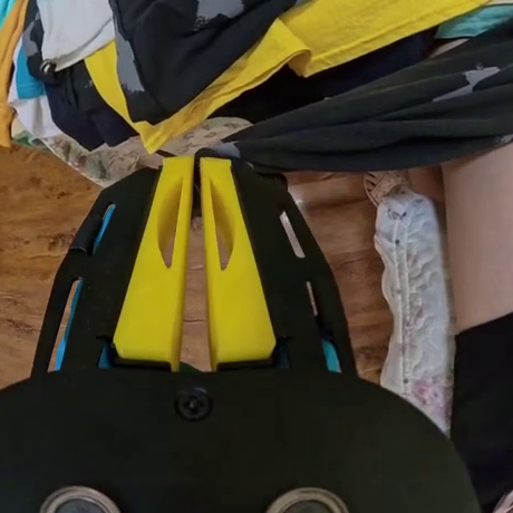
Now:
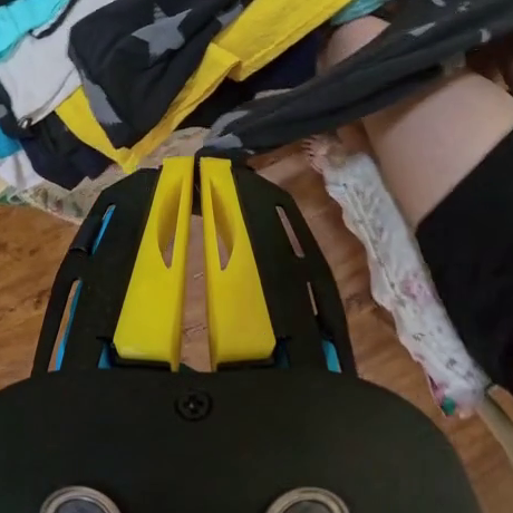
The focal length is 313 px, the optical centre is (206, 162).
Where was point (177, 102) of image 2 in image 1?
[220, 83]
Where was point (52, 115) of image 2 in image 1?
[80, 65]
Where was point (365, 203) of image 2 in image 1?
[413, 272]
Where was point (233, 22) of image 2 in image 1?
[312, 1]
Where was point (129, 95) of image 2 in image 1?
[162, 62]
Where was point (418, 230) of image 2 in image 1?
[463, 335]
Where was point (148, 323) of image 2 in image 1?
on the gripper
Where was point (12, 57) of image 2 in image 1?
out of view
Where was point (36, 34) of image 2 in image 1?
out of view
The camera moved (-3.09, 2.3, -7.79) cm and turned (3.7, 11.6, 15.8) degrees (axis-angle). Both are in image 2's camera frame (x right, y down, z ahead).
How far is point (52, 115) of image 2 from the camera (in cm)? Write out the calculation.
In image 1: (80, 65)
Lens distortion: too large to triangulate
Estimated depth ≈ 38.5 cm
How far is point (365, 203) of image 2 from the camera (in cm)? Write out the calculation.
In image 1: (413, 272)
Lens distortion: too large to triangulate
Estimated depth ≈ 39.4 cm
